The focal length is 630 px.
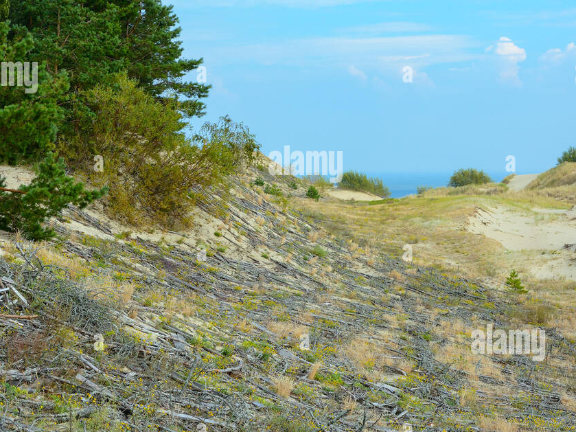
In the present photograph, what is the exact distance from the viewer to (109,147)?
1909 centimetres

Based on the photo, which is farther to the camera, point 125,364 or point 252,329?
point 252,329

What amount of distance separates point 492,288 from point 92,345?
58.1 ft

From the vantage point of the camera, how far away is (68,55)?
20791 millimetres

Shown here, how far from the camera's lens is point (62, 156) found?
1909cm

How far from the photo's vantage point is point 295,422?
777cm

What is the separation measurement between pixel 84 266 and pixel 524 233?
31.0m

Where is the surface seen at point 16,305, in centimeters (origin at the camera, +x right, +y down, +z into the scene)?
(-371, 122, 878)

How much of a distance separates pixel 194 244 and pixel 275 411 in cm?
1077

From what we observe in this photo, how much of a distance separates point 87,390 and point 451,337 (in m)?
10.1

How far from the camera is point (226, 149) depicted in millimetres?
20709

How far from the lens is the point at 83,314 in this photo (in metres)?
9.20

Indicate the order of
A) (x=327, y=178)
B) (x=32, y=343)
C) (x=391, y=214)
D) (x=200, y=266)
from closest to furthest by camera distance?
1. (x=32, y=343)
2. (x=200, y=266)
3. (x=391, y=214)
4. (x=327, y=178)

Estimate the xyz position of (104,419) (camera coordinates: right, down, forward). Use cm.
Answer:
(-195, 215, 680)

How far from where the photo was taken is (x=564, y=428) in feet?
30.4

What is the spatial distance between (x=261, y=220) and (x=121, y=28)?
9.11 m

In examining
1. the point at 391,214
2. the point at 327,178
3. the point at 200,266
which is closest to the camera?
the point at 200,266

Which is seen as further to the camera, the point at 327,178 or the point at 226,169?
the point at 327,178

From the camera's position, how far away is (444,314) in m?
18.0

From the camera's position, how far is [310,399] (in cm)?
916

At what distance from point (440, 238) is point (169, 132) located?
19.5 metres

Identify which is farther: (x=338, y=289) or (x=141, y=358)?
(x=338, y=289)

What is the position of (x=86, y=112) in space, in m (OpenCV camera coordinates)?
(-6.05, -3.09, 18.98)
